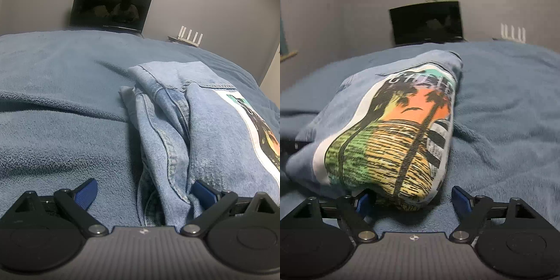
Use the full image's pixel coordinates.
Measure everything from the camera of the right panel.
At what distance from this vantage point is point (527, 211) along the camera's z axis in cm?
6.7

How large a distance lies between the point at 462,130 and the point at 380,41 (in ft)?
6.484

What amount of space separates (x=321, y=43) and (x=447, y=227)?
2498 millimetres

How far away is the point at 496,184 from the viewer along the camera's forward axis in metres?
0.159

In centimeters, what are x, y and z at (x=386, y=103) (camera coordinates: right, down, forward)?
(-3.4, -3.7, 15.6)

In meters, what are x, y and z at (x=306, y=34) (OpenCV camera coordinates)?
(-1.470, -1.443, 1.378)

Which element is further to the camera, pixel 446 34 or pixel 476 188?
pixel 446 34

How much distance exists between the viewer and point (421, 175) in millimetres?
125

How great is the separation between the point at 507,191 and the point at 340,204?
0.521ft

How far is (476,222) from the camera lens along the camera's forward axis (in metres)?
0.065

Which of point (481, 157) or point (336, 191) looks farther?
point (481, 157)

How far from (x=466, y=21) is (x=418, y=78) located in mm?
1756

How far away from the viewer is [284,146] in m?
0.148

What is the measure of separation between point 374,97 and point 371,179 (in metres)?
0.091

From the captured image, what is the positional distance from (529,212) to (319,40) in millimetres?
2527

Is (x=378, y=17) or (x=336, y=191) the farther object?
(x=378, y=17)

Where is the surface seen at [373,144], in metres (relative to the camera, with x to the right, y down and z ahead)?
(-0.036, 0.004, 0.123)

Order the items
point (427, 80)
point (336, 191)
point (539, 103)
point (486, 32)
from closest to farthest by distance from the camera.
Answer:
point (336, 191) < point (427, 80) < point (539, 103) < point (486, 32)

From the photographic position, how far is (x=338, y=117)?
0.549ft

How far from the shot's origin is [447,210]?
153 millimetres

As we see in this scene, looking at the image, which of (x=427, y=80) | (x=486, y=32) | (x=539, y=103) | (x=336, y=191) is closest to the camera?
(x=336, y=191)

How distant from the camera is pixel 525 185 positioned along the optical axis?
0.469 feet

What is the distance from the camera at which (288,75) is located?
1.361 metres
